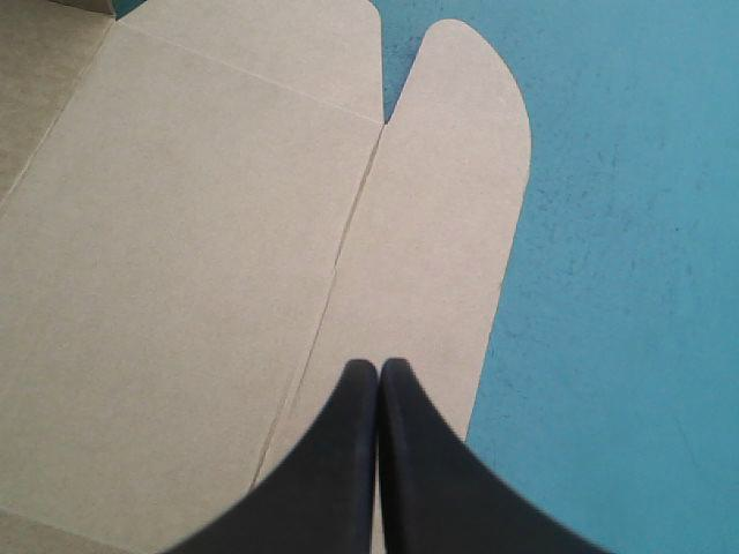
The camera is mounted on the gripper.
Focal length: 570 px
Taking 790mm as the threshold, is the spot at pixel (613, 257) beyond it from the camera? No
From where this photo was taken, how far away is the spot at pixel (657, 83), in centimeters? Maybe 42.0cm.
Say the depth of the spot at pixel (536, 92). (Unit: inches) Depth: 15.8in.
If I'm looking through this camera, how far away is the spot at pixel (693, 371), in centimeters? About 34.8cm from the camera.
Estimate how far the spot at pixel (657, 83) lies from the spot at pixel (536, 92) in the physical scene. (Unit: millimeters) My estimate is 95mm.
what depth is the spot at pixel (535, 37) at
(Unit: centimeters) 41.9cm or so.
